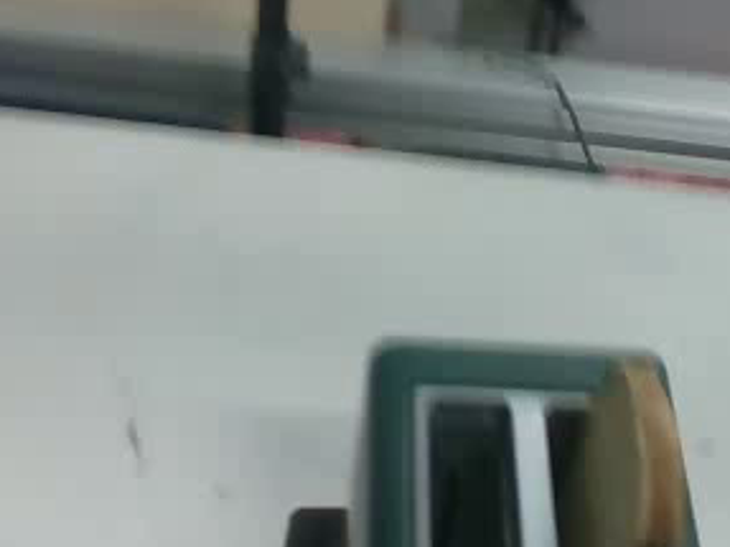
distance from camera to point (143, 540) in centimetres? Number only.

75.2

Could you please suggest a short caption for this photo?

Toaster on a white tabletop

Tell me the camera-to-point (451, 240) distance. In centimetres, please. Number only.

93.6

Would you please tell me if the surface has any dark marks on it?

Yes, there is a dark mark on the left side of the pale surface.

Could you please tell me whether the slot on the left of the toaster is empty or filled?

The left slot looks empty.

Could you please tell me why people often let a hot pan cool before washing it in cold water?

A sudden change in temperature can warp or crack the pan.

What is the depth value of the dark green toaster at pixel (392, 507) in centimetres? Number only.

57.1

